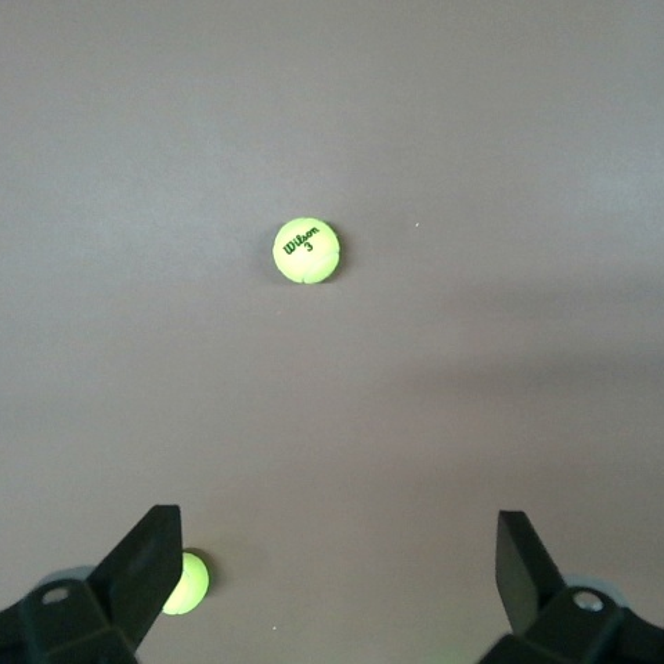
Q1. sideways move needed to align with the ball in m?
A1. left: 0.058 metres

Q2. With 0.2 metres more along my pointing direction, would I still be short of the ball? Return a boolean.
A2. true

